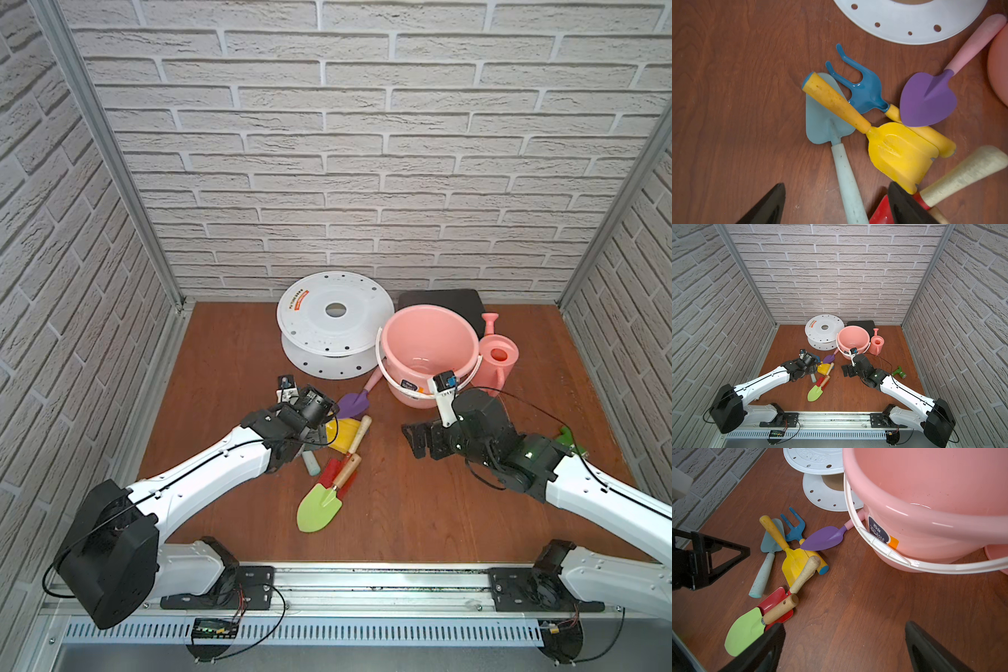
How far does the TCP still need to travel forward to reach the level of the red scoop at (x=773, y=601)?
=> 139 mm along the approach axis.
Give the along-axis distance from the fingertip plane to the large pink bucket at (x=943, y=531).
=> The large pink bucket at (x=943, y=531): 20 mm.
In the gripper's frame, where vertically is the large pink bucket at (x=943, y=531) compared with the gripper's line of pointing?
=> Roughly 65 mm up.
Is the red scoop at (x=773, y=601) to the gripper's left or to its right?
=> Left, judging by the image.
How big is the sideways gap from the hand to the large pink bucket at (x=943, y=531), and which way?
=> Around 65 mm right.
